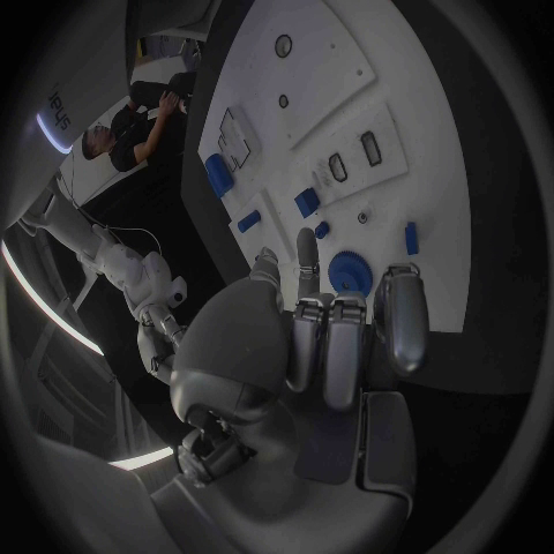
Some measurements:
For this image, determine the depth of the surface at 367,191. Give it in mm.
Its depth is about 136 millimeters.

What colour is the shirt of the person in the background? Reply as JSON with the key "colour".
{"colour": "black"}

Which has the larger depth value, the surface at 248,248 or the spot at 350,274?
The surface at 248,248, it's more distant.

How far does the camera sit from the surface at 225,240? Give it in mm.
Roughly 440 millimeters from the viewpoint.

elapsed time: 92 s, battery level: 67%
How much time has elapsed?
The elapsed time is 92 seconds.

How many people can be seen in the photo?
One person can be seen.

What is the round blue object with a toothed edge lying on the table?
It looks like a gear.

